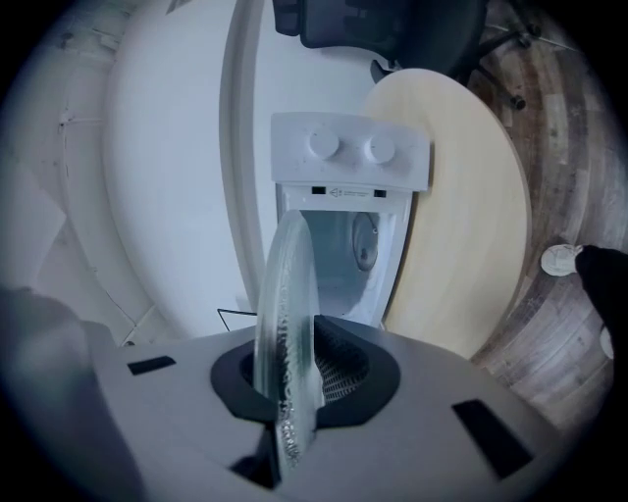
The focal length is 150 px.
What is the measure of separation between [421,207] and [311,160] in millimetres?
204

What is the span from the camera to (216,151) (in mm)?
662

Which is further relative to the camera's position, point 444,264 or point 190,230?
point 190,230

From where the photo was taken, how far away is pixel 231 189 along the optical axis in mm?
837

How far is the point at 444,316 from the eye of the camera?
6.55 inches

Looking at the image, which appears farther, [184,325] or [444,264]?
[184,325]

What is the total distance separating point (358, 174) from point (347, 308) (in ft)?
1.197

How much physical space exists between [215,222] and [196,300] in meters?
0.940

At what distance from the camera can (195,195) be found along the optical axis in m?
0.769

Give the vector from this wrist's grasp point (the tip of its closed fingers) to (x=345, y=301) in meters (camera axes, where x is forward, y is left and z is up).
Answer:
(0.339, -0.109, -0.119)

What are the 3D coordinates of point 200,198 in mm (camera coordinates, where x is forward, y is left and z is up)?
(779, 713, 306)

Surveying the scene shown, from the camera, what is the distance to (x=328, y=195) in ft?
0.734

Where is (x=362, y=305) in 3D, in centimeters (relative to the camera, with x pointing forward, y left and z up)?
(39.6, -14.0, -16.7)

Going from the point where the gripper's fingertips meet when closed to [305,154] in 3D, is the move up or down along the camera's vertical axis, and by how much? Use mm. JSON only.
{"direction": "up", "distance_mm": 172}

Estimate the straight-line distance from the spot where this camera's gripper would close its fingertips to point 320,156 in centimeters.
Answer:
17.2

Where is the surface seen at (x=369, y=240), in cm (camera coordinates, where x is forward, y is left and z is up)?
(38.2, -14.9, 1.7)

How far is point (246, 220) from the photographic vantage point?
3.263 feet

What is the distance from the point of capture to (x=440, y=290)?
7.24 inches

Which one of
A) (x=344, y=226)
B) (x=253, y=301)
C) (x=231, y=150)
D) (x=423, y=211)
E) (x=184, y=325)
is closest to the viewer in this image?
(x=423, y=211)

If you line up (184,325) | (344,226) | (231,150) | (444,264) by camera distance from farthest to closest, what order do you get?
(184,325) > (231,150) > (344,226) > (444,264)

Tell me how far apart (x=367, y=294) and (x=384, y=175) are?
30.7cm

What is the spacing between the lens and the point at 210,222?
0.852 m

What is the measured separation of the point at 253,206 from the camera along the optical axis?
3.124ft

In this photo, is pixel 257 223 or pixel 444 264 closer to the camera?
pixel 444 264

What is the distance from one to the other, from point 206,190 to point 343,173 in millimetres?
937

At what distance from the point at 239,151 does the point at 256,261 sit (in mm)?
810

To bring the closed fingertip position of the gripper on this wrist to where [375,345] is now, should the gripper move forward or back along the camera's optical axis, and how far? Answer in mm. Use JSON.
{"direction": "back", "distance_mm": 41}
